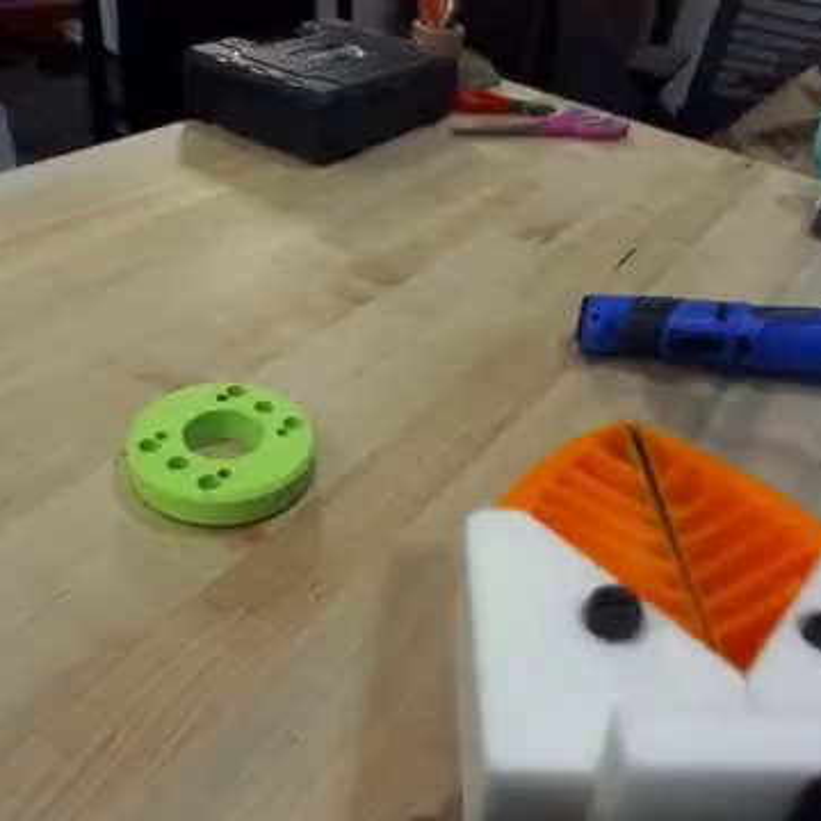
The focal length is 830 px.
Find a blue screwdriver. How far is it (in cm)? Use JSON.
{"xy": [737, 338], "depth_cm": 51.8}
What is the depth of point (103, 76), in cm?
275.5
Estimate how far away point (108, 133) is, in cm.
287.3
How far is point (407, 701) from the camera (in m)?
0.32
